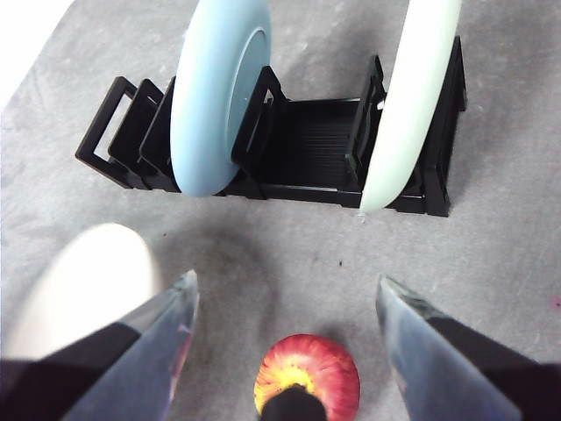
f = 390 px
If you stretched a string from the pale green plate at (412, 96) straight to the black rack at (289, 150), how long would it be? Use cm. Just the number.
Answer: 22.8
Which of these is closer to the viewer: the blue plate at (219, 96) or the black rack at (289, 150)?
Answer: blue plate
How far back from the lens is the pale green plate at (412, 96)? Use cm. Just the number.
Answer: 20.2
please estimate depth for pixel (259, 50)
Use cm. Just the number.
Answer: 35.0
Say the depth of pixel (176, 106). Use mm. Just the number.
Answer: 268
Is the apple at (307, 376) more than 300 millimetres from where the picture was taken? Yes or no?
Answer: No.
